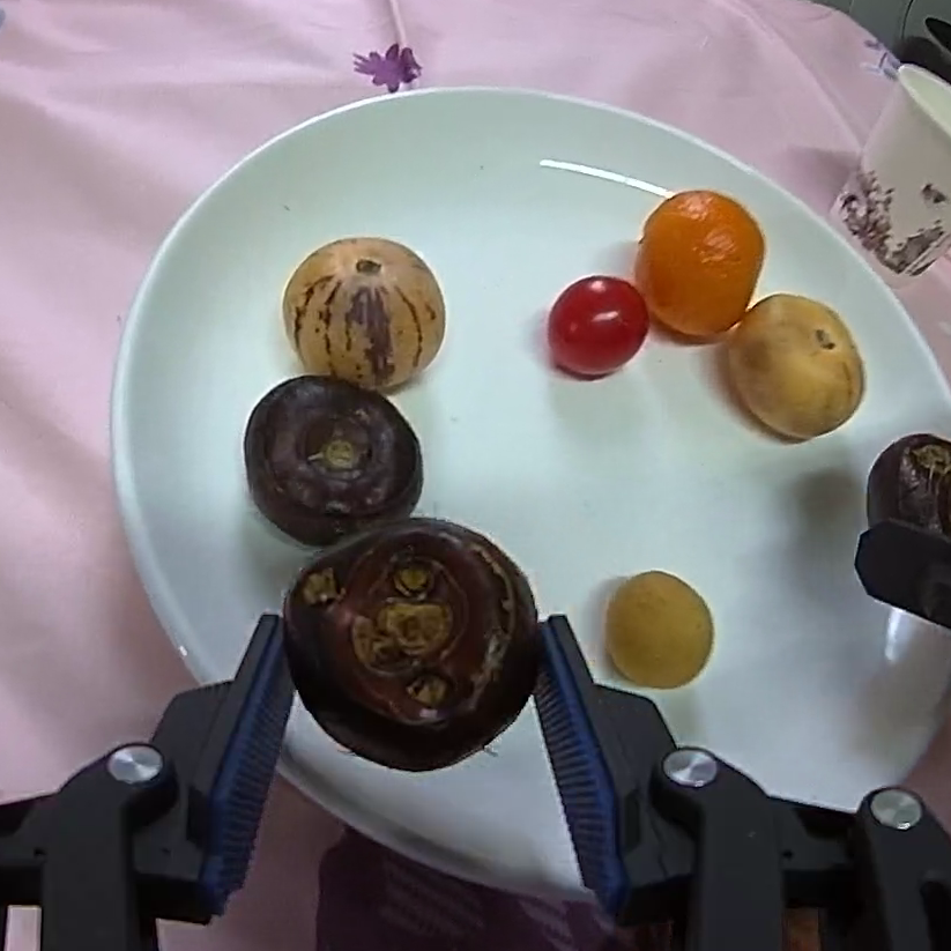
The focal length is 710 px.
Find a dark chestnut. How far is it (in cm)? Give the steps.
Location: (407, 626)
Edges: (296, 685), (535, 606)
Size in the image = sqrt((535 - 296)^2 + (685 - 606)^2) = 252 px
Real size: about 3.9 cm
Depth = focal length * real size / size in the image = 710 * 3.9 / 252 = 11.0 cm
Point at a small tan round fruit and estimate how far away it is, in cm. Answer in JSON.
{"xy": [792, 361], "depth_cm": 18.5}
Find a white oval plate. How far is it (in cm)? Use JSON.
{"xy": [599, 481], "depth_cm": 19.4}
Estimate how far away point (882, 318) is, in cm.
21.5
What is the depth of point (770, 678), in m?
0.168
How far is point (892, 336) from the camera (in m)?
0.211
